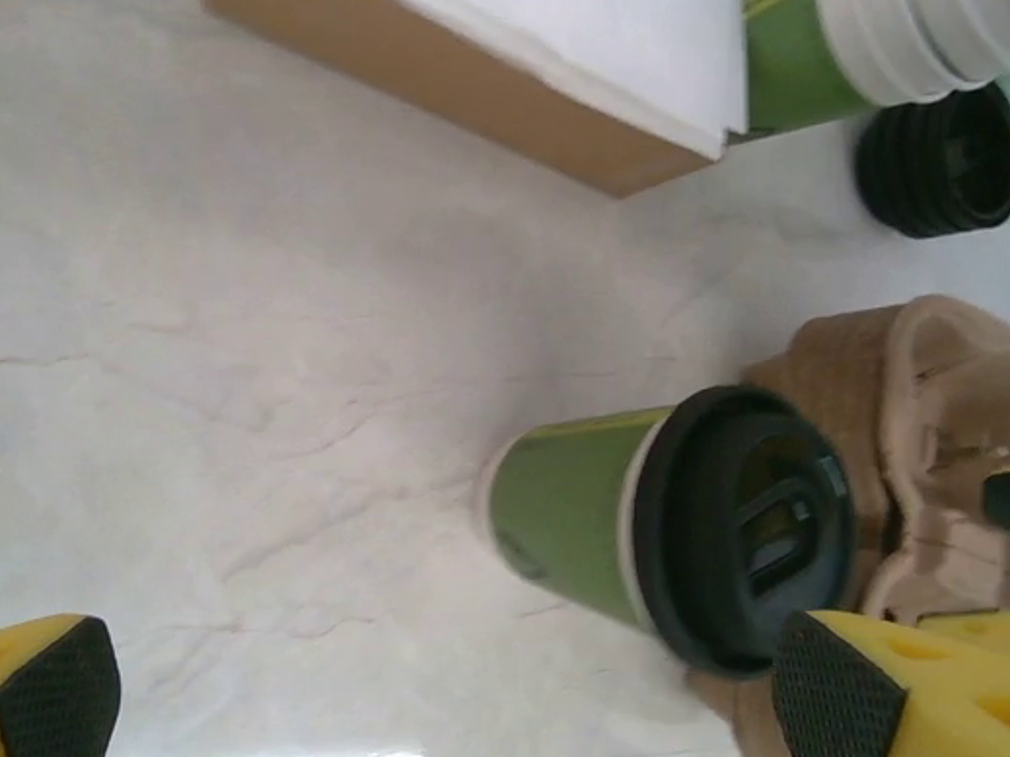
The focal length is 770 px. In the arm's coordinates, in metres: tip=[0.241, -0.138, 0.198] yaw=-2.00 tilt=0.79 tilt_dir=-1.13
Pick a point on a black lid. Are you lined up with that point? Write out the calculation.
Black lid: pixel (746, 522)
Going straight down, the gripper lands at: (137, 534)
Error right in the picture ≈ 0.137 m
Error up in the picture ≈ 0.004 m
Picture right, in the arm's axes = (cos(yaw), sin(yaw)) = (cos(-2.00), sin(-2.00)) = (-0.416, -0.909)
Picture up, in the arm's axes = (-sin(yaw), cos(yaw)) = (0.909, -0.416)
Move = error right × picture right + error up × picture up = 0.137 × (-0.416, -0.909) + 0.004 × (0.909, -0.416) = (-0.053, -0.126) m
Goal = tip + move = (0.241, -0.138) + (-0.053, -0.126) = (0.188, -0.264) m
Distance to move = √((-0.053)² + (-0.126)²) = 0.137 m
Lined up (within 0.02 m)? 0.137 ≥ 0.02, so no
